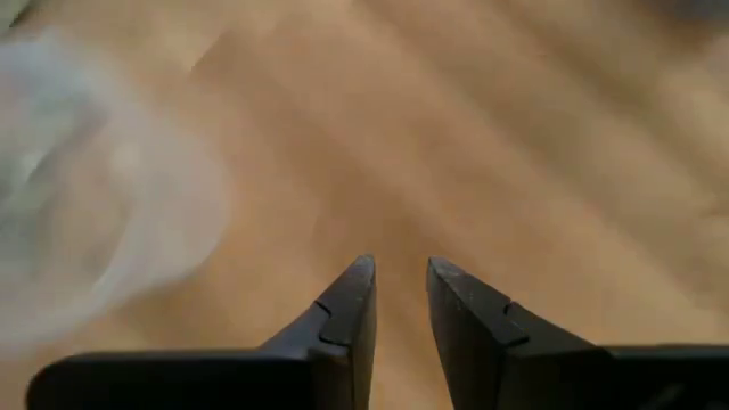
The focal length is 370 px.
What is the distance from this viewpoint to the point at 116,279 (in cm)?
21.5

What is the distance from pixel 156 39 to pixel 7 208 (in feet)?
0.460

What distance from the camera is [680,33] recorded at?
0.183 metres

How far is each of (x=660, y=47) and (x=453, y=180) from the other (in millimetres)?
122

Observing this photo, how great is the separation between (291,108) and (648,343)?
0.218 m

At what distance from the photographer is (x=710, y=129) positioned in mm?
179

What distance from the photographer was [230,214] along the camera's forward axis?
208 millimetres

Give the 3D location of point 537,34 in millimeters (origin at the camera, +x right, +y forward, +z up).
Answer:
(87, 192, 89)

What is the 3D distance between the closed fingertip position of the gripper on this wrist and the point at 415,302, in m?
0.090

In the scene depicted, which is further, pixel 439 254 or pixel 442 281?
pixel 439 254

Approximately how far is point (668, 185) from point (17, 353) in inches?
14.69

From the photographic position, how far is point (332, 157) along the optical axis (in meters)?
0.203

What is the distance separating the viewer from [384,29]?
203 mm

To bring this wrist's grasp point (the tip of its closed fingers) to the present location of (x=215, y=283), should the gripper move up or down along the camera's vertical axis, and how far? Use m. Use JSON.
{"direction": "down", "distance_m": 0.025}

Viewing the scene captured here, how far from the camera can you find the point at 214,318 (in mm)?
206

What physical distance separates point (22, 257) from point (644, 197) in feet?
1.154

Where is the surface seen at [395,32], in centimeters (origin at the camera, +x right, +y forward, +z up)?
(1.4, 20.2, 9.5)

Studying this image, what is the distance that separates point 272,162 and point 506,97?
0.427 feet

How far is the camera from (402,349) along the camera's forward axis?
19.2cm

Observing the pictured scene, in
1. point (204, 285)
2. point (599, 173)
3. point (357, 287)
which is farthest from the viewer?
point (204, 285)

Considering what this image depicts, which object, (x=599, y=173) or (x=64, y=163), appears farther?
(x=64, y=163)

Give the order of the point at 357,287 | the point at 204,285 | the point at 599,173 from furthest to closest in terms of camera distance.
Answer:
the point at 204,285 → the point at 599,173 → the point at 357,287

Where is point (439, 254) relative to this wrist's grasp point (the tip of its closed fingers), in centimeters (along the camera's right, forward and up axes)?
(2.5, 8.3, -0.7)

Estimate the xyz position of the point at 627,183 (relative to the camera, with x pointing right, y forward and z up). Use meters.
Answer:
(0.127, 0.182, 0.011)

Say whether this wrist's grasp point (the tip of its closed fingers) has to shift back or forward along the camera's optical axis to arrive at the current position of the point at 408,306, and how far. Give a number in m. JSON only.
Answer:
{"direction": "forward", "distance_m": 0.084}

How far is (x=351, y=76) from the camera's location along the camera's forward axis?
0.204 meters

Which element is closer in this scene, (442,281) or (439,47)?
(442,281)
